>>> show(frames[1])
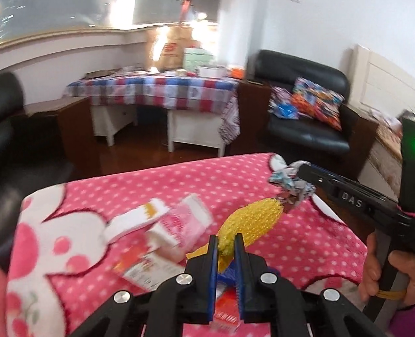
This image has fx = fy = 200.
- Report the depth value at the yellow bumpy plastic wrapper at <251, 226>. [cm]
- Around 13.2 cm
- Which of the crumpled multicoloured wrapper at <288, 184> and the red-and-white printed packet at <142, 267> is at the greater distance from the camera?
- The crumpled multicoloured wrapper
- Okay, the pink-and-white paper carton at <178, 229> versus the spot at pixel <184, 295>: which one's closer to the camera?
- The spot at pixel <184, 295>
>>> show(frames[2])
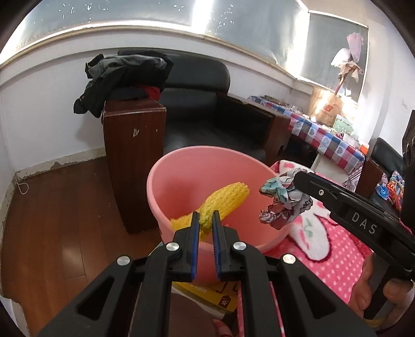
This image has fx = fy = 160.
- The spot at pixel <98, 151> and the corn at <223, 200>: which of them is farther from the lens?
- The spot at pixel <98, 151>
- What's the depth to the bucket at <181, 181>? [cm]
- Around 30.2 cm
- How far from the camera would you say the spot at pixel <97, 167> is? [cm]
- Around 96.3 cm
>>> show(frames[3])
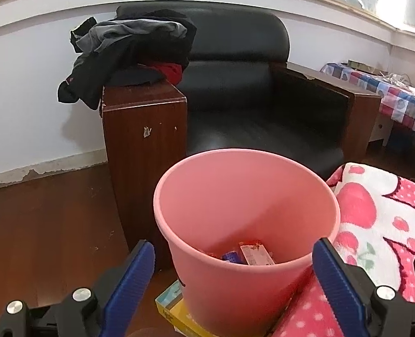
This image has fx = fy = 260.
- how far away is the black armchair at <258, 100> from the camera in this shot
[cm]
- Around 107.9 cm
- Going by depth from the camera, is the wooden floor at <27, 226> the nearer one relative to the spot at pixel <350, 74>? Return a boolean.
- True
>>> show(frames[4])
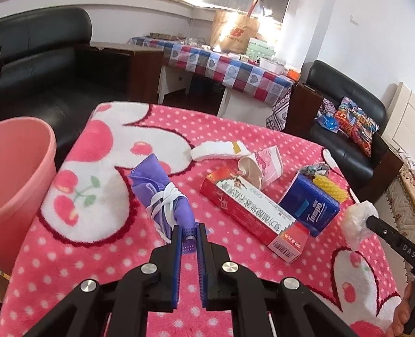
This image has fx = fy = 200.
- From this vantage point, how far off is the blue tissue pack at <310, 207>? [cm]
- Around 21.9 cm
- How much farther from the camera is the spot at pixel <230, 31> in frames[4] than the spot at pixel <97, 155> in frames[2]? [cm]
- 27.2 cm
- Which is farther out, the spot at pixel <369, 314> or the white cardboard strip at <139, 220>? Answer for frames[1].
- The white cardboard strip at <139, 220>
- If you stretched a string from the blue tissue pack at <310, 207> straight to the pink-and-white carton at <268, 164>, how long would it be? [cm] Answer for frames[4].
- Around 8.9 cm
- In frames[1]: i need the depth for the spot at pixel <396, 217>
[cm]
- Around 10.0 cm
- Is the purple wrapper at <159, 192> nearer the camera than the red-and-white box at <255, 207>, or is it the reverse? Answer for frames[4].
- The purple wrapper
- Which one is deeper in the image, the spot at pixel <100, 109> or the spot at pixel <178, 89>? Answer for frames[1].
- The spot at pixel <100, 109>
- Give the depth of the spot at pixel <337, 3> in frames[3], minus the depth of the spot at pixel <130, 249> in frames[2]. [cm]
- 64.0 cm
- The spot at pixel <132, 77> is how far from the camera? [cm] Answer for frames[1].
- Around 117.6 cm
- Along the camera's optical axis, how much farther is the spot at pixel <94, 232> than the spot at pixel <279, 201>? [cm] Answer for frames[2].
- Around 45.5 cm
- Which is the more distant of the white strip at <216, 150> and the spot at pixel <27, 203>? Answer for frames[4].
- The white strip at <216, 150>
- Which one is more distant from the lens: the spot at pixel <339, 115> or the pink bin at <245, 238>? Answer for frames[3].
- The spot at pixel <339, 115>
